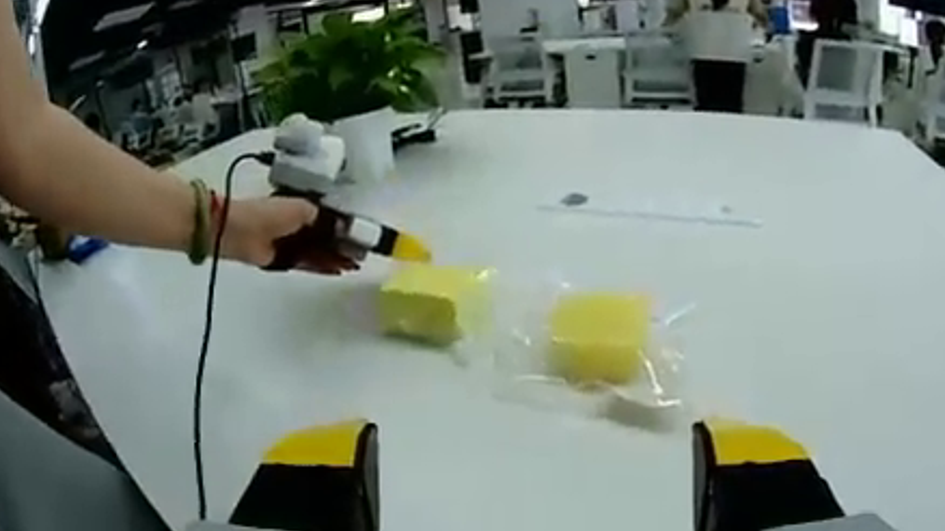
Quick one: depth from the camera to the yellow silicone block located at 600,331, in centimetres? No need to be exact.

33

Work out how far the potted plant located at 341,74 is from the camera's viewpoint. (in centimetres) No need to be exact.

70

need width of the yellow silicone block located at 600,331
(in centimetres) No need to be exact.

7

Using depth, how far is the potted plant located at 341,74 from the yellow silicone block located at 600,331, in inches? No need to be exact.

25

